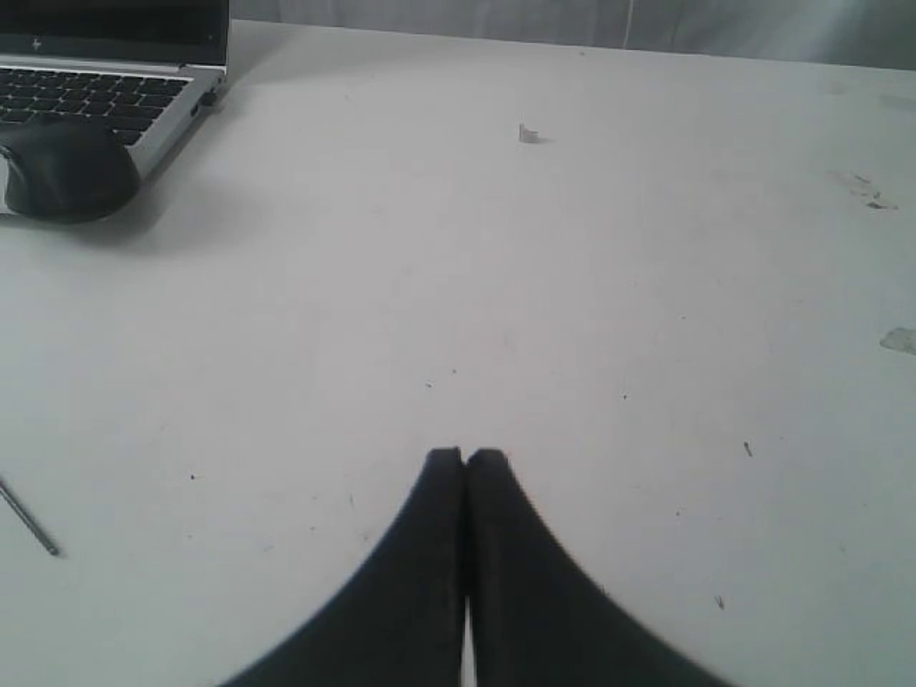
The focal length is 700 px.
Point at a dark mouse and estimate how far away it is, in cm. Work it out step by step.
Location: (65, 171)
Opposite edges: (69, 119), (72, 222)
Apparent span = sqrt((72 - 69)^2 + (222 - 119)^2) = 103 px
True span: about 5.7 cm
Distance = focal length * true span / apparent span = 700 * 5.7 / 103 = 38.7 cm
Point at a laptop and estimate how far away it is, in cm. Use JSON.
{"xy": [108, 73], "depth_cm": 51.4}
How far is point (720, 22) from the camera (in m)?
0.673
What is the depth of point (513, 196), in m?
0.449
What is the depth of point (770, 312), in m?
0.369
